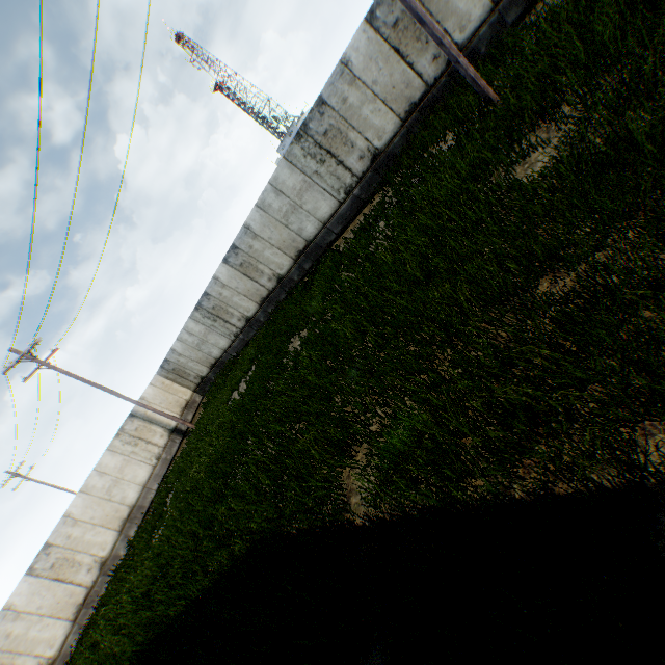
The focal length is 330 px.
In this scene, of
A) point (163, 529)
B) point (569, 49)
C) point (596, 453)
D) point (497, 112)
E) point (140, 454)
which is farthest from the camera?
point (140, 454)

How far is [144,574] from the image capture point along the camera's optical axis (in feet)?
37.3

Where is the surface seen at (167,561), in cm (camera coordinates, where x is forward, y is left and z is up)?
(974, 483, -671)

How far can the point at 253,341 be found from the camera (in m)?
18.1

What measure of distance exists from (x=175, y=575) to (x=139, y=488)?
12.7 meters

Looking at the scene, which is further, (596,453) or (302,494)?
(302,494)

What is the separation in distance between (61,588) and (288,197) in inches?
820

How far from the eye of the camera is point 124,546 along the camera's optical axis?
17703 millimetres

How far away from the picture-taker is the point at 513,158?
234 inches

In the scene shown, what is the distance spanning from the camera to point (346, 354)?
728 centimetres

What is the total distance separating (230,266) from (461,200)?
1298cm

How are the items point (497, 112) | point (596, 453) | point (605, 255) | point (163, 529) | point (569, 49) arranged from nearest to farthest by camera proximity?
point (596, 453) → point (605, 255) → point (569, 49) → point (497, 112) → point (163, 529)

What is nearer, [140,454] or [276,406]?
[276,406]

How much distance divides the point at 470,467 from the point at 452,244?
3653 millimetres

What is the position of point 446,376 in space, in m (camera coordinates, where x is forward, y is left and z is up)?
(4.77, -1.63, -0.63)

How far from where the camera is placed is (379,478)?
4.33 metres

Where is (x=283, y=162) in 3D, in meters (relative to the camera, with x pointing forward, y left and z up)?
(13.20, 1.96, 6.75)

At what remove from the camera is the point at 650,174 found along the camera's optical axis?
338cm

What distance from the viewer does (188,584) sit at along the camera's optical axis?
773 centimetres

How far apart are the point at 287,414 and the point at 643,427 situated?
262 inches

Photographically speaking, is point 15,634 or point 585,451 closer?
point 585,451

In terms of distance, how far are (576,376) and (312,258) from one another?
14.0m

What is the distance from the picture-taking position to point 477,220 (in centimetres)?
595
